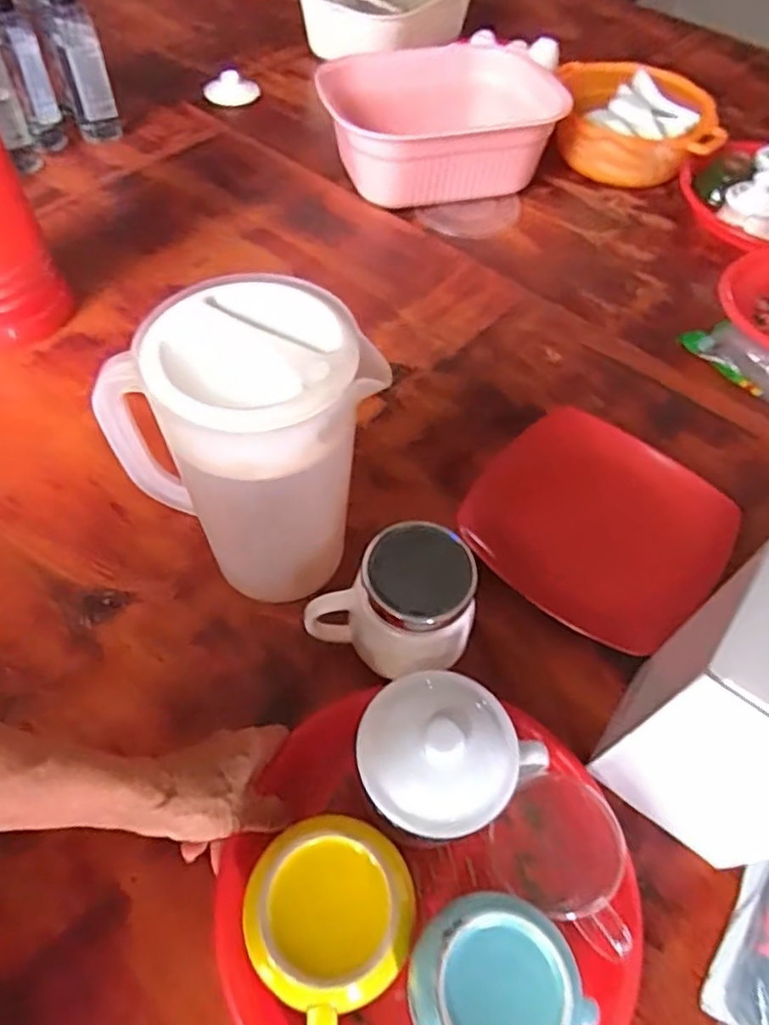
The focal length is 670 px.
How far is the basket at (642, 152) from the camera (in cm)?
96.8
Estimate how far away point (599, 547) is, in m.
0.572
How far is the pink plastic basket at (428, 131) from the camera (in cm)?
91.8
